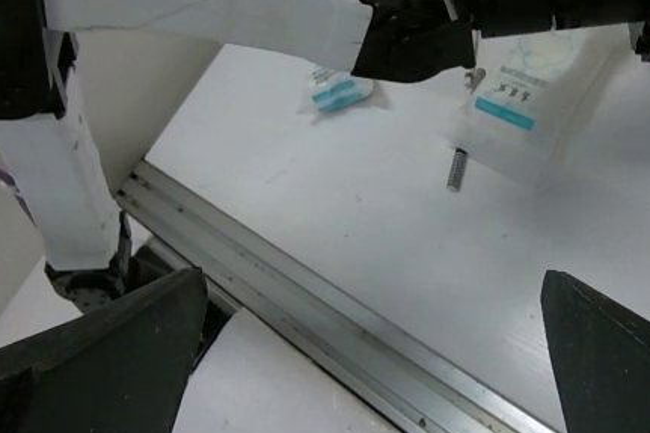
**Determine the axial distance between the fingertips and the short dark stick at <456, 171>.
[A] 169 mm
[B] 502 mm
[C] 98 mm
[D] 291 mm**
D

**To get my fingers lined up with the larger packet at <524, 100>, which way and how far do I move sideways?
[A] left 112 mm
[B] right 112 mm**
B

**Which side of the fingers is the short dark stick at <456, 171> on, and how far over?
[A] left 60 mm
[B] right 60 mm**
B

